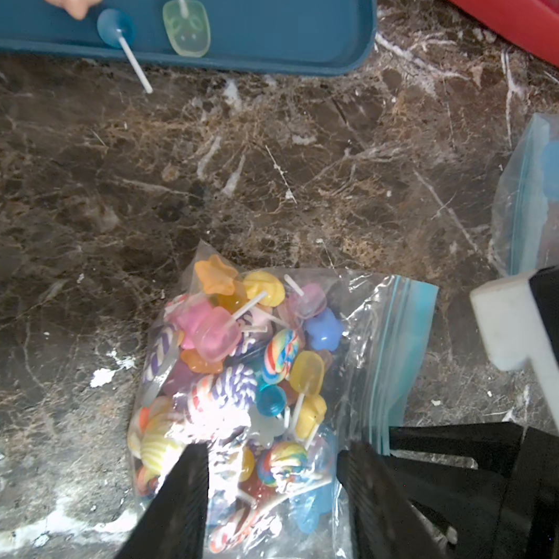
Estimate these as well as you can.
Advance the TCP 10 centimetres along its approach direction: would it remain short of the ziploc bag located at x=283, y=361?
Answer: no
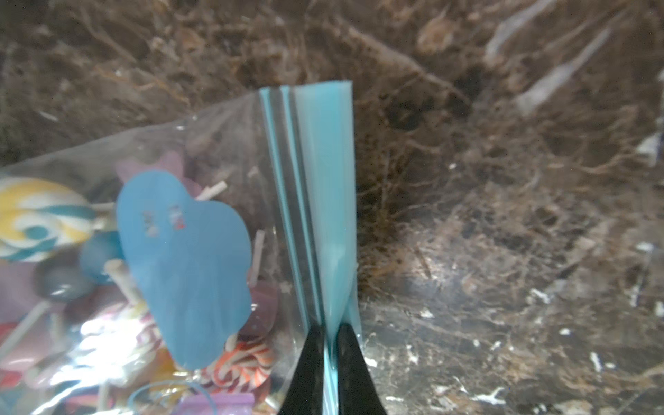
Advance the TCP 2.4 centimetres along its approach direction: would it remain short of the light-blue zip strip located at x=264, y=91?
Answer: no
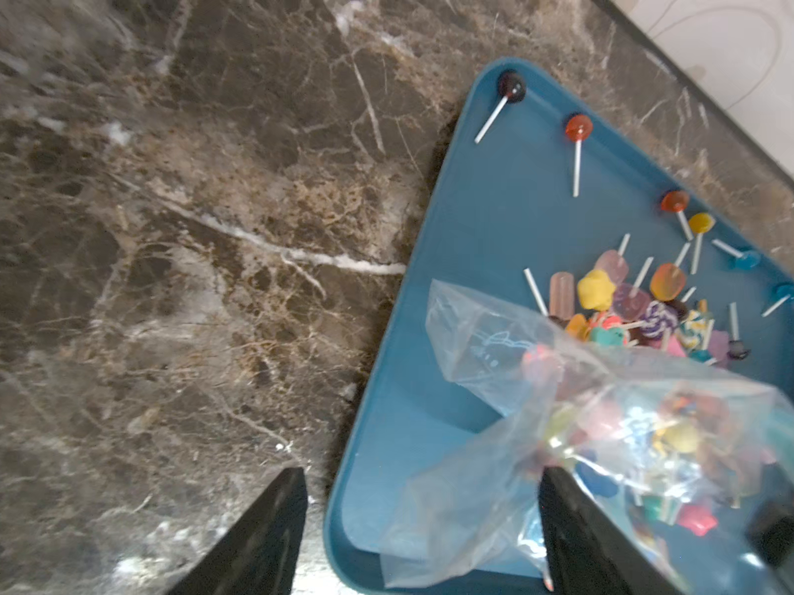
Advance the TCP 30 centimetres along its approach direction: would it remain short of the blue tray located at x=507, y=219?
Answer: no
